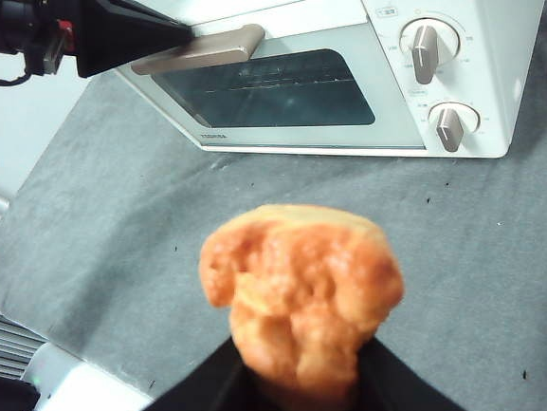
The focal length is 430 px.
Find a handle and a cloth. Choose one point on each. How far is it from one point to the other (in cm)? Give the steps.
Handle: pixel (202, 49), depth ≈ 32.8 cm
Cloth: pixel (482, 247), depth ≈ 34.8 cm
Gap across the image ≈ 26.9 cm
Depth gap = 34.8 − 32.8 = 2.0 cm
Straight-line distance = √(gap across the image² + depth gap²) = √(26.9² + 2.0²) = 27.0 cm
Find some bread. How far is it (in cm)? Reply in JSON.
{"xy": [301, 295], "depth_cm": 8.7}
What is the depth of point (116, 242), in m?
0.589
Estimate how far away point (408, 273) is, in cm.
36.8
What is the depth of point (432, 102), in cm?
31.4
